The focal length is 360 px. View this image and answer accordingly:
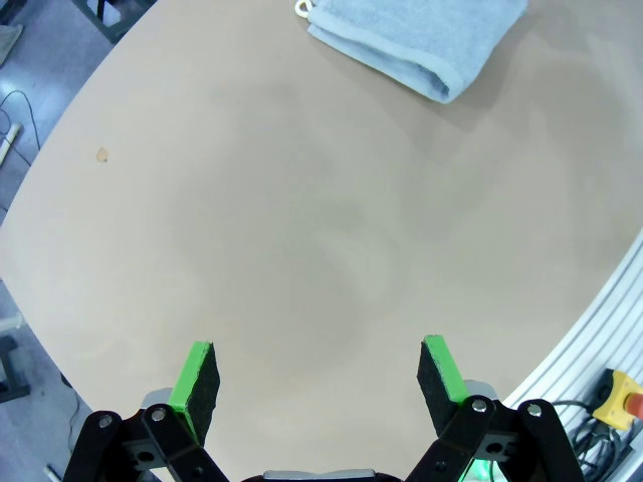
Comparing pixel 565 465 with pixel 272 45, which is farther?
pixel 272 45

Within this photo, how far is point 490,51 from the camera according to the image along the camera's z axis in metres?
0.303

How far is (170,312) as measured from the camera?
1.145 ft

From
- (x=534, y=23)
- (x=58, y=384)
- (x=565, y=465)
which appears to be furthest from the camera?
(x=58, y=384)

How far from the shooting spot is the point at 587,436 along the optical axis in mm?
416

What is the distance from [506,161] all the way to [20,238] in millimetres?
586

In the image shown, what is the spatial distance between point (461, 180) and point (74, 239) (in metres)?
0.422

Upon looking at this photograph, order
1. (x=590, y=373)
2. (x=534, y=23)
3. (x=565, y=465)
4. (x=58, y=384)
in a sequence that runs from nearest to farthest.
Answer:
(x=565, y=465) < (x=534, y=23) < (x=590, y=373) < (x=58, y=384)

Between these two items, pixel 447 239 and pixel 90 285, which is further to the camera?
pixel 90 285

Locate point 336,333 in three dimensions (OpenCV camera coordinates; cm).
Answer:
(1.4, 8.1, 33.3)

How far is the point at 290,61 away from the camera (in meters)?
0.327

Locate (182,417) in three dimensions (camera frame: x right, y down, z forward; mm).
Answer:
(-41, 51, 95)

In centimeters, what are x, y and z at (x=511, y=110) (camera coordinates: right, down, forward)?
(18.8, -13.4, 30.8)

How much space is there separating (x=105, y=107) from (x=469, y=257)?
16.63 inches

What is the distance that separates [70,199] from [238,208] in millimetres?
219

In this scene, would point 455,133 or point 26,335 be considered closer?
point 455,133

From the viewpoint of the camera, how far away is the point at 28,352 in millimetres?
1364

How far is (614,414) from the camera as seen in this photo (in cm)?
37.2

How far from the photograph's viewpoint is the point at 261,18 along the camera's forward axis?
1.075 ft

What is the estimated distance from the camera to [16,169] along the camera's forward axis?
1.318 metres

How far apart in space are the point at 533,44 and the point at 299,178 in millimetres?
293

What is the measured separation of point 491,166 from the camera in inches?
12.33

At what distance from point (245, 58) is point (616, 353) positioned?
66.8 centimetres
